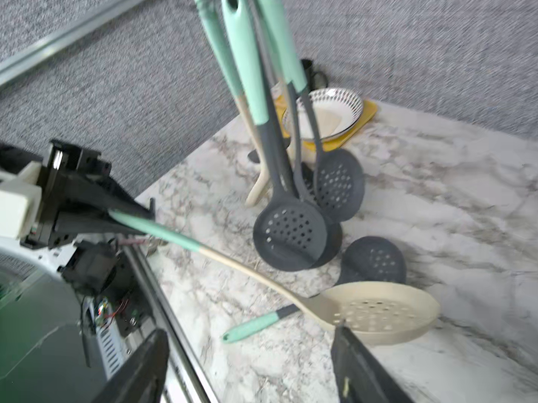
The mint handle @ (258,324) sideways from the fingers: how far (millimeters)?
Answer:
right: 11 millimetres
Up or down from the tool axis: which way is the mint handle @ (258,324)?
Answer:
down
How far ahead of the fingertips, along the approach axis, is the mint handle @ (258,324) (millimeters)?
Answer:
238 millimetres
